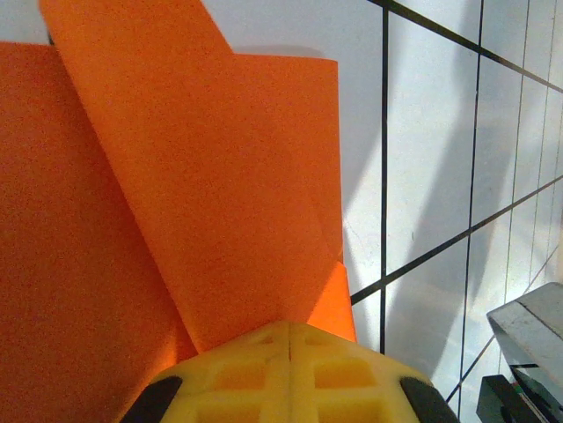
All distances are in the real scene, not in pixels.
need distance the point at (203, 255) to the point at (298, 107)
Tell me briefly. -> ~4.5 cm
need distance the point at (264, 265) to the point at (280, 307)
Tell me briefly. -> ~1.3 cm
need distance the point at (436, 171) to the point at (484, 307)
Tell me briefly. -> ~14.0 cm
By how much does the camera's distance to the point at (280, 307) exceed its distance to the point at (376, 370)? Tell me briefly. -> The point at (280, 307) is 2.4 cm farther back.
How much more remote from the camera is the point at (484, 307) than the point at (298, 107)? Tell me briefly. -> 15.6 cm.
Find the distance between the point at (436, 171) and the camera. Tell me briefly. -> 16.1 cm from the camera.
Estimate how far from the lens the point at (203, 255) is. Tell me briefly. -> It's about 7.4 cm away.
